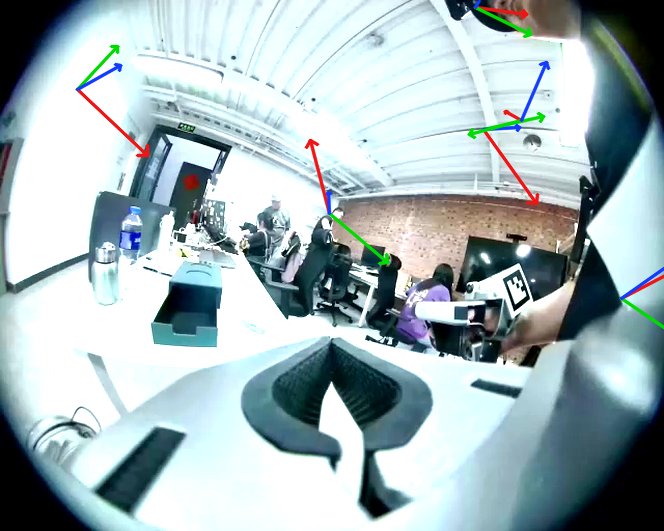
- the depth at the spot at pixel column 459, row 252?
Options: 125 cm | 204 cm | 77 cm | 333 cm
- 204 cm
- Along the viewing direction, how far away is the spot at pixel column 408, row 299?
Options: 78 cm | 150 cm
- 150 cm
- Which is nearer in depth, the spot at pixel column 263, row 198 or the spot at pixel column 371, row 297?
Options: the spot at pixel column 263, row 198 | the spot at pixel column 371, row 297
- the spot at pixel column 371, row 297
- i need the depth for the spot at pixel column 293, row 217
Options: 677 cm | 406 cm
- 406 cm
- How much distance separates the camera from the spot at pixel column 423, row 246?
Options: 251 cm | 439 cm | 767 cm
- 251 cm
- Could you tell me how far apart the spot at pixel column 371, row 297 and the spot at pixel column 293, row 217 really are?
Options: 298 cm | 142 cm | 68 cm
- 298 cm
